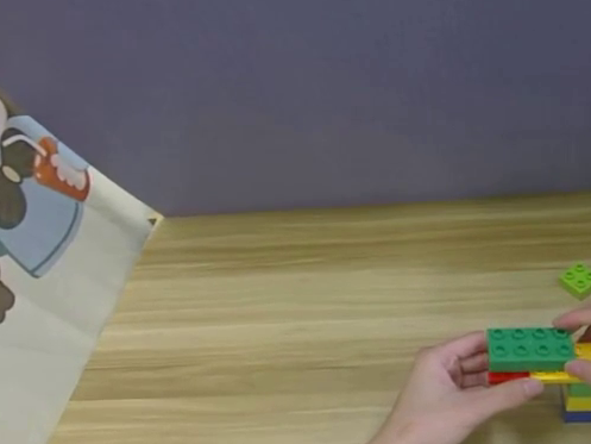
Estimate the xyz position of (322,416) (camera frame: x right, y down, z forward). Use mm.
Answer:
(28, 214, 566)

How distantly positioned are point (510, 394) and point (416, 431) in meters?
0.07

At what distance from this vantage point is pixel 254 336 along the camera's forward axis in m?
0.66

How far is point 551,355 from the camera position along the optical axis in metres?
0.38

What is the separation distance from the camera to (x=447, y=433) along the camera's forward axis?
0.38 metres

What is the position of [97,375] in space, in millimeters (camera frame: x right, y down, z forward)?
(-206, 185, 684)

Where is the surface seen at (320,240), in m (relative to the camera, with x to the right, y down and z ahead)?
(0.032, 0.026, 0.721)

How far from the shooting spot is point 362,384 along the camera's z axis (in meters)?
0.57

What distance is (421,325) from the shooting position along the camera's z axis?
592 mm

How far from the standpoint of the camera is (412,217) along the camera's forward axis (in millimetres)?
690

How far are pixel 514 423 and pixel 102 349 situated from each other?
468 millimetres

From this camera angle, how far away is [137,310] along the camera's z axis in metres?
0.73

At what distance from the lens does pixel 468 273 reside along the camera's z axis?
0.61 meters

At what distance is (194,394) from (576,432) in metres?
0.39

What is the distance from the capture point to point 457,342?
0.43 m

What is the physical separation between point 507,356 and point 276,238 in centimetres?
40.6
